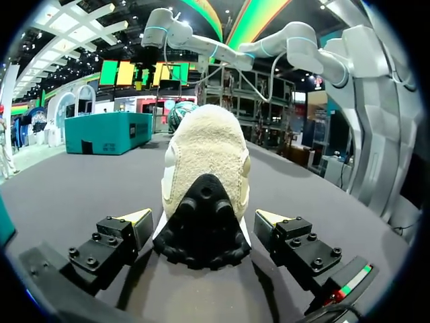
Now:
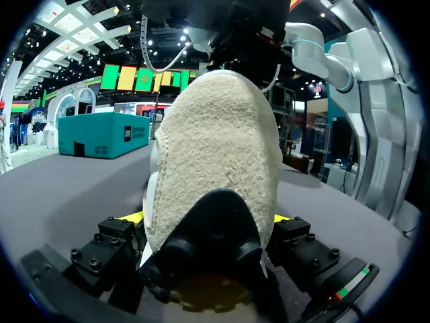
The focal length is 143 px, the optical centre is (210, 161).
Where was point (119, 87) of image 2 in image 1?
[118, 82]
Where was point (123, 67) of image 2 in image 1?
[121, 62]
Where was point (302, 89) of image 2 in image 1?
[302, 80]
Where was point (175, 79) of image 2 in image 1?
[175, 73]
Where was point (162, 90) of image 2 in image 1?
[162, 84]
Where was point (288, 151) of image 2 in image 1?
[289, 142]
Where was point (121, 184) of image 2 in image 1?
[132, 178]
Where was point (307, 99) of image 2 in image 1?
[308, 90]
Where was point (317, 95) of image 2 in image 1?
[318, 87]
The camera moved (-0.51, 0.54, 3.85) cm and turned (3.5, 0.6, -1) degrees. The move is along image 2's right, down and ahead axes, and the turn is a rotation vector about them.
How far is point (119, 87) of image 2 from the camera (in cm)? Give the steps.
In image 1: (118, 82)
Lens distortion: too large to triangulate
Depth by eye ≈ 401.8 cm
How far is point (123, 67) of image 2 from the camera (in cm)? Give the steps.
In image 1: (121, 62)
Lens distortion: too large to triangulate
Depth by eye ≈ 383.5 cm
